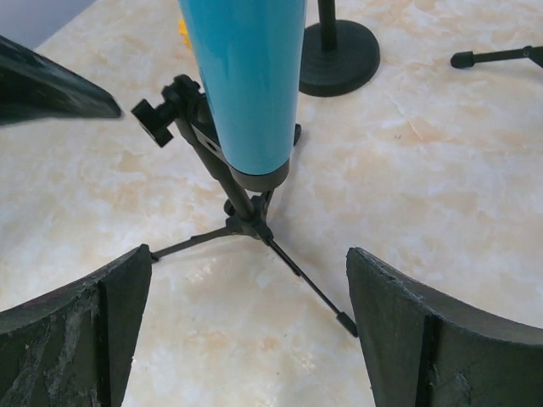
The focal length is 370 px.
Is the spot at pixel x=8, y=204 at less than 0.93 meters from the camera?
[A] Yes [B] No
A
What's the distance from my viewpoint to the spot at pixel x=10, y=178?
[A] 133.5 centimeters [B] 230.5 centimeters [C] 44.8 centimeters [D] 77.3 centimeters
C
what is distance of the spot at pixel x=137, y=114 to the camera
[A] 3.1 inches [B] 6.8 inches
B
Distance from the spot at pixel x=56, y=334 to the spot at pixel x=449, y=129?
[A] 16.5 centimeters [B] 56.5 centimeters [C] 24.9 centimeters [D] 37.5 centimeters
D
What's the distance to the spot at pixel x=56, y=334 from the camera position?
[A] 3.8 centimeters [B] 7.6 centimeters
B
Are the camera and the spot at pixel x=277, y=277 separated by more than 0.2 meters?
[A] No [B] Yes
B
